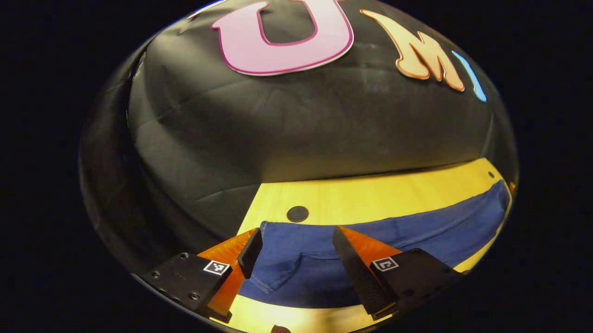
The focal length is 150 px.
Operator: Note to self: check how much farther the point at 266,189 is from the camera than the point at 329,226. (in centimeters)
Robot: about 15.7 cm
Operator: Are the camera and the point at 298,264 separated by more than 12 cm? Yes or no?
Robot: yes
Operator: 20 cm — is the point at 320,220 closer than that to the camera? Yes or no?
Robot: no
Operator: From the camera, how far is the point at 321,260? (in centimeters)
Robot: about 21.9 cm
Operator: Estimate the camera's range to the point at 309,189. (in centimeters)
Robot: about 41.0 cm
Operator: I want to know how far the point at 176,152 is from the camera. (in centimeters)
Robot: about 40.5 cm
Operator: what is distance between the point at 320,220 and the point at 309,189
(in centimeters)
Robot: about 12.2 cm
